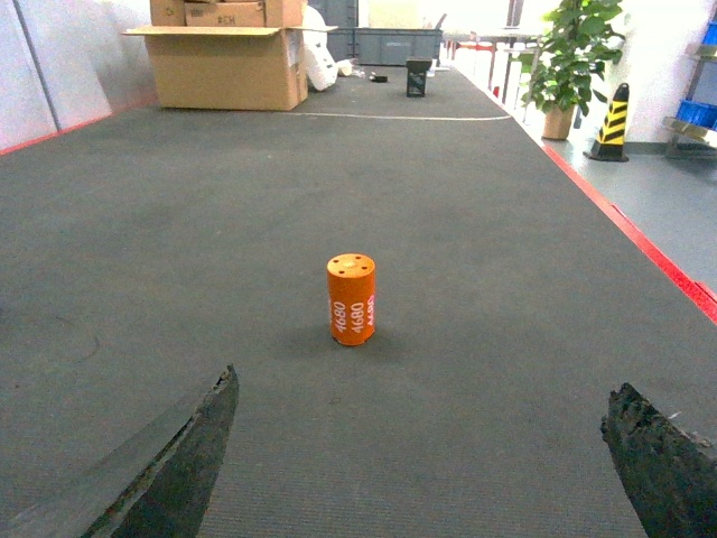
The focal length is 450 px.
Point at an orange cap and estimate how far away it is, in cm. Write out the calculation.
Position in the image: (353, 298)
Opposite edges: (351, 253), (351, 345)
Span in pixels = 345 - 253 = 92 px
Physical span ≈ 9.1 cm
Depth = focal length × physical span / span in pixels = 450 × 9.1 / 92 = 44.5 cm
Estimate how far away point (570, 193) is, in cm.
85.2
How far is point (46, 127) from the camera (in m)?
1.207
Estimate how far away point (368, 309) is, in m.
0.429
